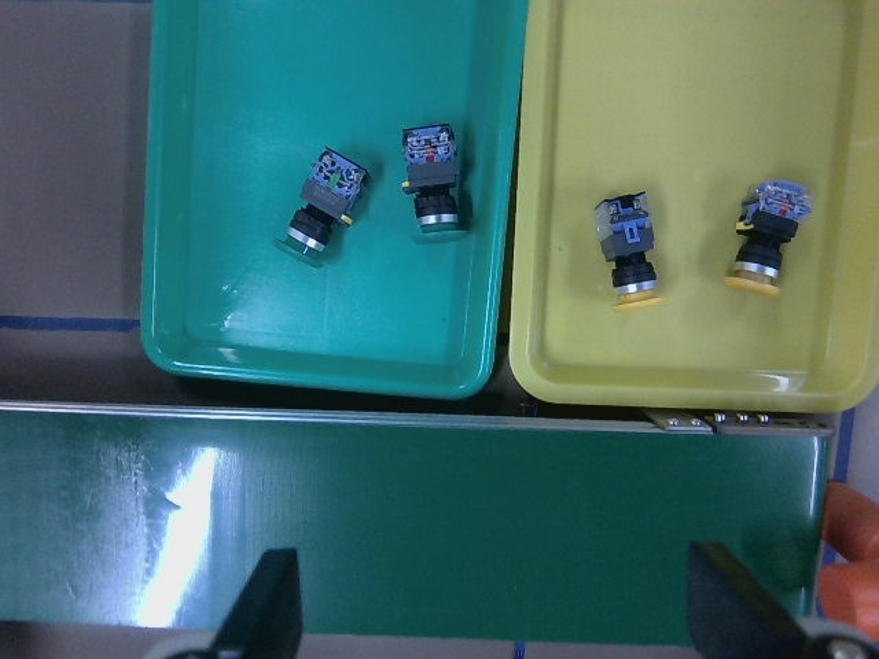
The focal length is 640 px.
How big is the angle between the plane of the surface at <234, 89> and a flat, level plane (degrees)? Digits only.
5
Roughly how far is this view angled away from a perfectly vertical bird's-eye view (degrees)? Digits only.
8
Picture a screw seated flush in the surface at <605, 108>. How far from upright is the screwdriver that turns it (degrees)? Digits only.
3
